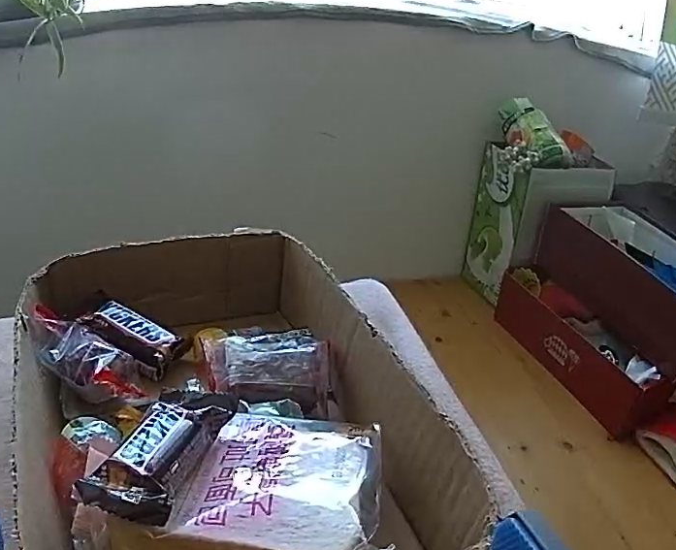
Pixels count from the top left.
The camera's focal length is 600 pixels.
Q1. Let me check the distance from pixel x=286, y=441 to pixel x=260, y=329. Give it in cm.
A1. 15.0 cm

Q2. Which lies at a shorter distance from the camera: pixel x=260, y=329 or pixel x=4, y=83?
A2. pixel x=260, y=329

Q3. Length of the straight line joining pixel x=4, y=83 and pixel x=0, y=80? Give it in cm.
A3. 0.8 cm

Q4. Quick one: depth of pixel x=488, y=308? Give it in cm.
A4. 95.8 cm

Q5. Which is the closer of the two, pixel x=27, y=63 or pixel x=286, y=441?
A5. pixel x=286, y=441

